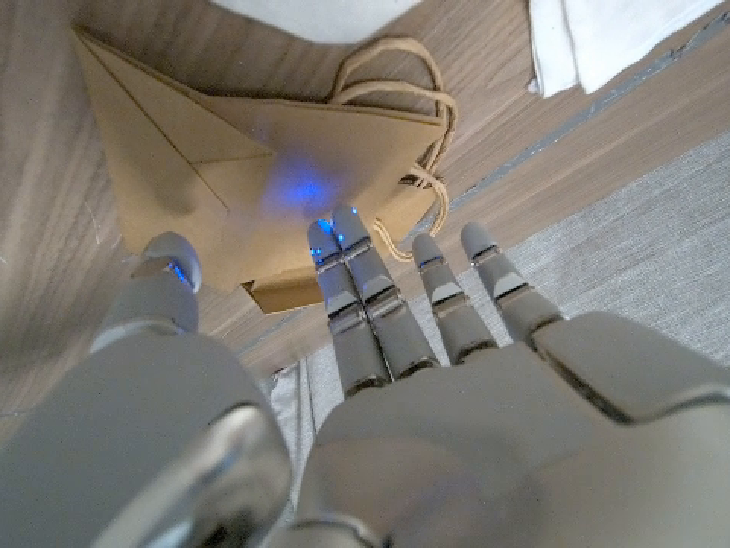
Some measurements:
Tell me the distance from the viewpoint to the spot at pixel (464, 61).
Maybe 15.6 centimetres.

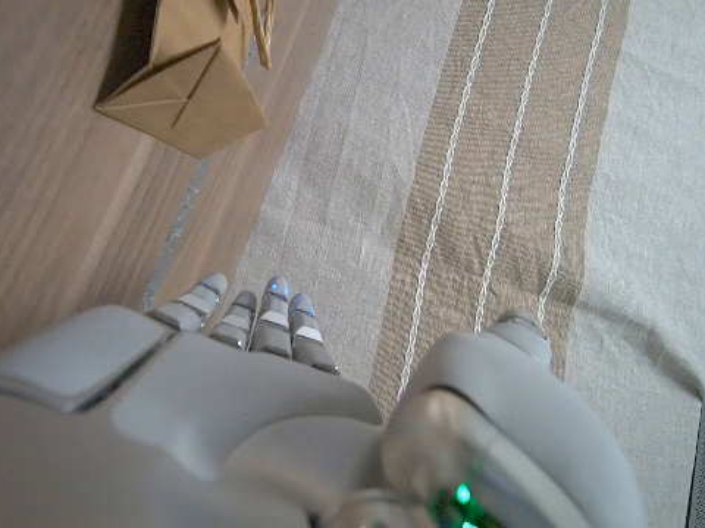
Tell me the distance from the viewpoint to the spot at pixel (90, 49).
Maybe 12.1 centimetres.

